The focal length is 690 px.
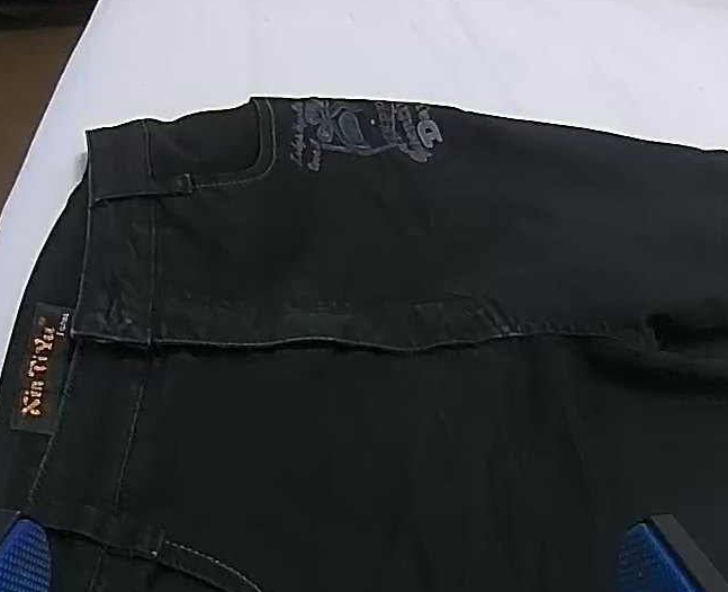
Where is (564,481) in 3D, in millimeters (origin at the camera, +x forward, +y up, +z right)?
(354, -98, 108)

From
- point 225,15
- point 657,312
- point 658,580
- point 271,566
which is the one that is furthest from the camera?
point 225,15

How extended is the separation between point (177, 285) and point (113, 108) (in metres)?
0.23

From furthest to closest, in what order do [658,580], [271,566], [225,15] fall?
[225,15], [271,566], [658,580]

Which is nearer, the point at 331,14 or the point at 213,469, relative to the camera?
the point at 213,469

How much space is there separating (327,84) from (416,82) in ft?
0.29

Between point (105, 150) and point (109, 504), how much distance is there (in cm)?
29.6

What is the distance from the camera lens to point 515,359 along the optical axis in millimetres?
407

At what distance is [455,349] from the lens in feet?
1.34

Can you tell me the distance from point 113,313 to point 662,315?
14.11 inches

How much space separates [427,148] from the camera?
545mm

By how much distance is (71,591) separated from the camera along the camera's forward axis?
271 mm

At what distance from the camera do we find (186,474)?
329 millimetres

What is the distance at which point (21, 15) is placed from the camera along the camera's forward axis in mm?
1800

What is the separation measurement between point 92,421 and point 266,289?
0.444ft

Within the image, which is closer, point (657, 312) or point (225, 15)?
point (657, 312)

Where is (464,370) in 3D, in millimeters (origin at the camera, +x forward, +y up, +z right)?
(397, -43, 58)

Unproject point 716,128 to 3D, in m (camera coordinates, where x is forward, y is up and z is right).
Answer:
(0.679, 0.187, 0.386)

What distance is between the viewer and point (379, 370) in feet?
1.28

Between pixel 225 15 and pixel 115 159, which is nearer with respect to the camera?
pixel 115 159

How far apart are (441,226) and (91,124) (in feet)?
0.98

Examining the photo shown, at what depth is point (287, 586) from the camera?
29.3cm

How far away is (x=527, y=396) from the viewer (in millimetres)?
390
